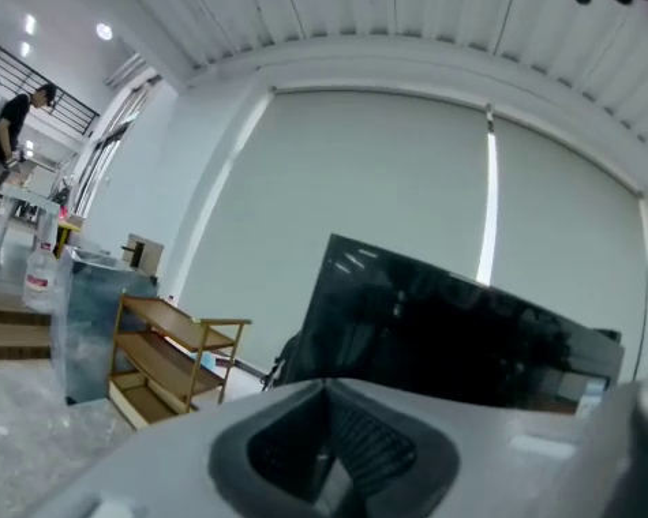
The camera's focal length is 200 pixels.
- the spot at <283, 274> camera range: 113.5 centimeters
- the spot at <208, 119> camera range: 138.5 centimeters
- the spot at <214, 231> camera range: 131.2 centimeters
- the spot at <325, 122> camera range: 134.2 centimeters
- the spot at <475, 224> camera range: 98.1 centimeters
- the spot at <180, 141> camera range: 140.6 centimeters
